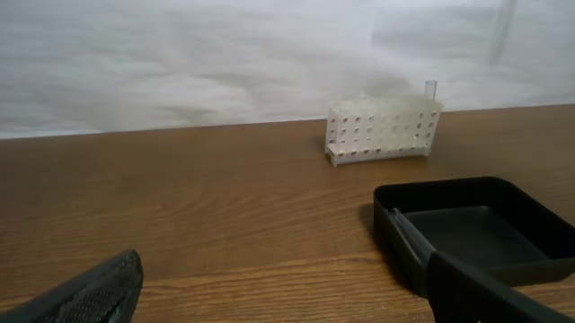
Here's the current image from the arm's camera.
(1) distance from camera to pixel <380, 125> in cm? No need to be exact.
Solution: 46
(2) Judging from the image, how far is pixel <474, 162> from pixel <269, 47> in cm? No need to be exact.
Solution: 42
(3) So how far is pixel <244, 114> from pixel <508, 58> in cm? No need to be exact.
Solution: 60
(4) What's the range from the camera to pixel <244, 114> in cm? No need to be exact.
Solution: 62
(5) i need the depth for pixel <269, 47>
Use cm. No need to be exact.
Solution: 56
(6) Depth-wise, which is further back, pixel <474, 162> or pixel <508, 58>?
Solution: pixel <508, 58>
